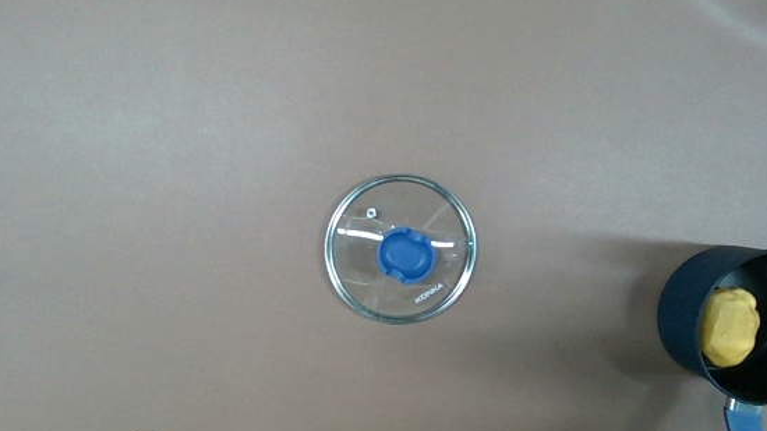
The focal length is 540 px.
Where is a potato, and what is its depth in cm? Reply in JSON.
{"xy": [730, 325], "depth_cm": 59.9}
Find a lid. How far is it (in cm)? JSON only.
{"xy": [402, 248], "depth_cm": 57.7}
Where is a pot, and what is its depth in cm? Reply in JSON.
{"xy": [677, 325], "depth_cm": 60.5}
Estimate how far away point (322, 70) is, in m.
0.59
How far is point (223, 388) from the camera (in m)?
0.64
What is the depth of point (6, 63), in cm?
58.2
